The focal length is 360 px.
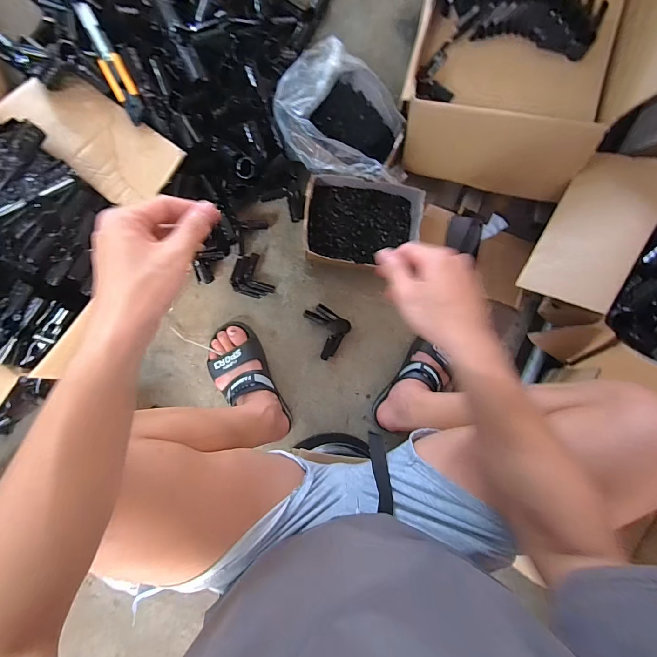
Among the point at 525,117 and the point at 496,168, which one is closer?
the point at 525,117

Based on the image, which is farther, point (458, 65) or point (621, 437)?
point (458, 65)

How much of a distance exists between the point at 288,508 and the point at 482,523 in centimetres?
24.3

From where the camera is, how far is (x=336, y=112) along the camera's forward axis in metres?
0.663

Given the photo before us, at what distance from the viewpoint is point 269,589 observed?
0.316 meters

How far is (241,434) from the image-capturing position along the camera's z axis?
54.1 cm

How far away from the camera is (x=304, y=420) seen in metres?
0.757

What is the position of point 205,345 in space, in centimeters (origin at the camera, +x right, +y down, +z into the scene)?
(-24.7, 3.4, 70.8)

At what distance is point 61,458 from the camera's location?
0.243m

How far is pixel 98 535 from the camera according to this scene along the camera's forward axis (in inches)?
10.79

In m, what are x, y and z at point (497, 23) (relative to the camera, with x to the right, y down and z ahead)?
(0.293, -0.530, 0.620)

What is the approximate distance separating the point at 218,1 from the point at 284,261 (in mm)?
457

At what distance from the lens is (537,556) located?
1.081 feet

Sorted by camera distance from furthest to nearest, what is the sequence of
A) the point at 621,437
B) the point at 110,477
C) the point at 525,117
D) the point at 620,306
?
the point at 525,117 → the point at 620,306 → the point at 621,437 → the point at 110,477

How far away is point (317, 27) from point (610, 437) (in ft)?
2.748

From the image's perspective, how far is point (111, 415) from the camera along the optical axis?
265 mm

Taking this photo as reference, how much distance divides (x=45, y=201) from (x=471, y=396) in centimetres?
63.8

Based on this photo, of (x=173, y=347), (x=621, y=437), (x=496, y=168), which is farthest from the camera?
(x=173, y=347)

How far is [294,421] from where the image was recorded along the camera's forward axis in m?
0.754

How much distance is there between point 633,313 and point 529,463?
14.56 inches

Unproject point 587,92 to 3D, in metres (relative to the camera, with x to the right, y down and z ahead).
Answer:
(0.446, -0.405, 0.613)

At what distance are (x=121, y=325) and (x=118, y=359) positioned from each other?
2.6cm

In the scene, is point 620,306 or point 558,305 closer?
point 620,306
